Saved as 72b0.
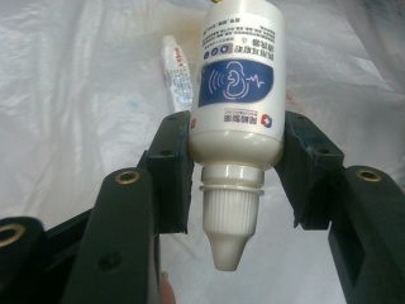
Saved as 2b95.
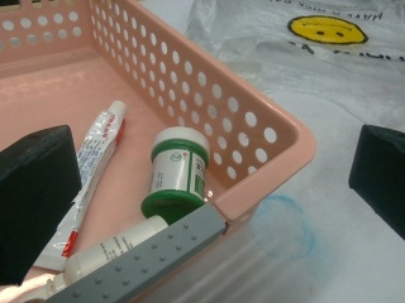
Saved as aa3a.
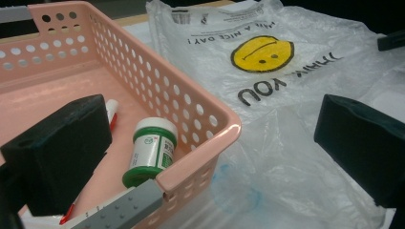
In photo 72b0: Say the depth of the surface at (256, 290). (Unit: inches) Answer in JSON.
{"answer_in": 6.9}
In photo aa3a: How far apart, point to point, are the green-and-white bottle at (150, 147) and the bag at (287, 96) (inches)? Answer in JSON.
{"answer_in": 8.3}
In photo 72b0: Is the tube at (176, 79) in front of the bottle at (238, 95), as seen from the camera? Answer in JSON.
{"answer": false}
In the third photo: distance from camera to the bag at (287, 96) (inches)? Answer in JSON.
{"answer_in": 11.5}
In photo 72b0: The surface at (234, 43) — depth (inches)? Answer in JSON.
{"answer_in": 3.4}
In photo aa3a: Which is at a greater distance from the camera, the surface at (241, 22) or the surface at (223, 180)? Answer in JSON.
{"answer": "surface at (241, 22)"}
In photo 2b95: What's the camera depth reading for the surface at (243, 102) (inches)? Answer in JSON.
{"answer_in": 6.1}
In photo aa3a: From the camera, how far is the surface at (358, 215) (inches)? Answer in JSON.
{"answer_in": 7.0}
